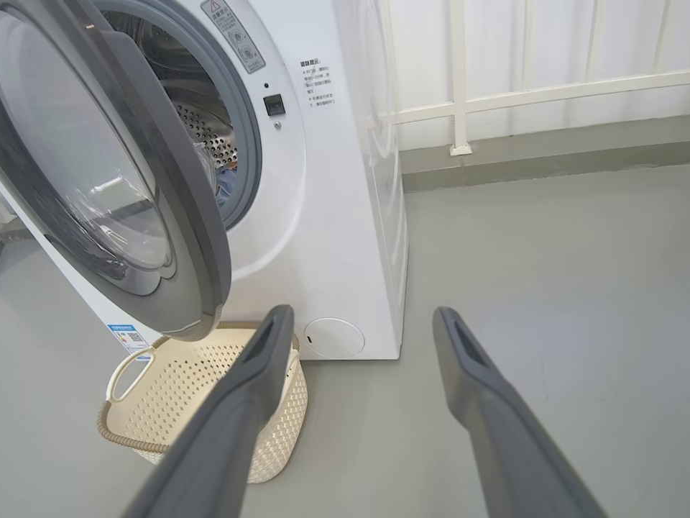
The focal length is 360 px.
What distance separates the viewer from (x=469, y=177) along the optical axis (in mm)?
1145

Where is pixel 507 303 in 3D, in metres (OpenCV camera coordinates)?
(0.316, 0.086, 0.676)

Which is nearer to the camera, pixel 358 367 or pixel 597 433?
pixel 597 433

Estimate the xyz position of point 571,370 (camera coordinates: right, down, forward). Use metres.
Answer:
(0.347, 0.170, 0.527)

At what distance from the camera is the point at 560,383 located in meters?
0.513

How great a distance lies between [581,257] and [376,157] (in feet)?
1.814

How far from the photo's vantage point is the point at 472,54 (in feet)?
3.304

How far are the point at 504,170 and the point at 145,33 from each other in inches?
40.86

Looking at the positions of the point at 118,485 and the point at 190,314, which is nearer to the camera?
the point at 190,314

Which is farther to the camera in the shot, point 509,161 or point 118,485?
point 509,161

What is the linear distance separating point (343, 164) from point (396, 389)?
14.53 inches

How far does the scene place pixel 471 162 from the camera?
1.121 metres

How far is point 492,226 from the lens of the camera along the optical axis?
929mm

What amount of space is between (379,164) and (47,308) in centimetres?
112.9

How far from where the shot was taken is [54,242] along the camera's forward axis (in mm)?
519

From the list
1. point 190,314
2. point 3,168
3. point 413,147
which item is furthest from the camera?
point 413,147

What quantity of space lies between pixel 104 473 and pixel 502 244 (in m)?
0.913

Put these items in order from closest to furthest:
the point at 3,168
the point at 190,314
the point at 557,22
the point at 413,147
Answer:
the point at 190,314 → the point at 3,168 → the point at 557,22 → the point at 413,147

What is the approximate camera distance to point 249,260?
0.549 m

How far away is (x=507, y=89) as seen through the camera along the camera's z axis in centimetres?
105.0

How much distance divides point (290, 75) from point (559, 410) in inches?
21.76

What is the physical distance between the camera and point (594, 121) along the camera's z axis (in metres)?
1.092

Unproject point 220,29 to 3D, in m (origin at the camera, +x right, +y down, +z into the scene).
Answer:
(-0.132, -0.243, 0.369)
